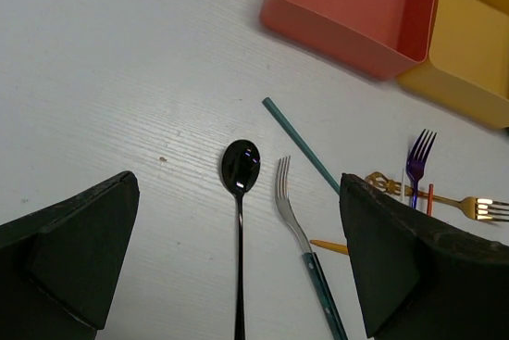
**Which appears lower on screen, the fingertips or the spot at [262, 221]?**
The spot at [262, 221]

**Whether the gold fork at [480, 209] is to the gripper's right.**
Yep

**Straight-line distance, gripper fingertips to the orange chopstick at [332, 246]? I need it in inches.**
10.4 inches

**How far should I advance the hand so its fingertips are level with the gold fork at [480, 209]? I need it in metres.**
0.133 metres

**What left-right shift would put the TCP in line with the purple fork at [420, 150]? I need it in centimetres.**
Right 20.9 centimetres

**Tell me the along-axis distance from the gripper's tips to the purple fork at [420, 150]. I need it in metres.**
0.186 metres

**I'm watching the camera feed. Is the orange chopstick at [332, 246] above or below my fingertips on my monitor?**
Below

